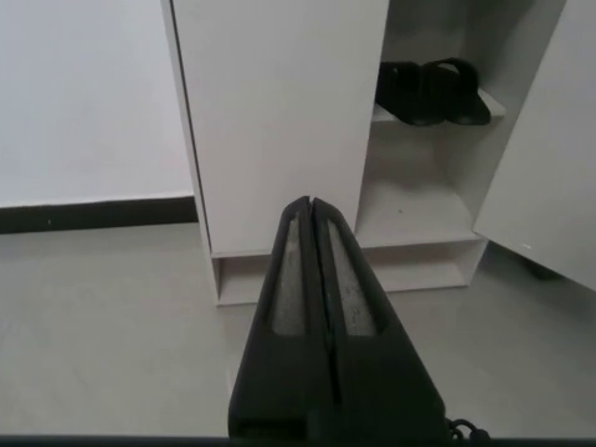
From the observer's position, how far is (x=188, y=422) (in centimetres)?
56.8

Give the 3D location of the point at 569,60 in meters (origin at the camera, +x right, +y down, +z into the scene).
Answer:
(0.301, -0.182, 0.472)

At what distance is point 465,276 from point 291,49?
1.694ft

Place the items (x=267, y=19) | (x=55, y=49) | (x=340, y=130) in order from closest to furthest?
(x=267, y=19), (x=340, y=130), (x=55, y=49)

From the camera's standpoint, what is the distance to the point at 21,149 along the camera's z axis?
2.314 feet

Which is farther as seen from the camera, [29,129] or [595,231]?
[29,129]

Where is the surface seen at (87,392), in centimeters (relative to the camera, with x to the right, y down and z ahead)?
(-31.1, 25.0, 58.4)

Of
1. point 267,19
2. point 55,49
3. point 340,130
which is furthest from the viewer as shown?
point 55,49

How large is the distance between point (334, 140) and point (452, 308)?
1.284 feet

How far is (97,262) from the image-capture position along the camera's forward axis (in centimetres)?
76.0

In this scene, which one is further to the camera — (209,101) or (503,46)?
(503,46)

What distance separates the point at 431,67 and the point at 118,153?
55.2cm

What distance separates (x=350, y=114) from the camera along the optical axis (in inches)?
19.66

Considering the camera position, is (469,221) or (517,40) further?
(469,221)

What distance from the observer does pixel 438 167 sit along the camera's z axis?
31.21 inches

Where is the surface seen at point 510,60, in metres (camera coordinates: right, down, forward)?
(0.282, -0.218, 0.562)

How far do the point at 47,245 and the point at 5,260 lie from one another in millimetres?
77

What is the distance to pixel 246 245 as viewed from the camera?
608mm

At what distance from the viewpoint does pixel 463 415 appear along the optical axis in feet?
1.948

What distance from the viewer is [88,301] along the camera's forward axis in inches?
27.54

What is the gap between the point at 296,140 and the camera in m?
0.509

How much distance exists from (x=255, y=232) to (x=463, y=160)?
37.9 cm

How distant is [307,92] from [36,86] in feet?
1.554
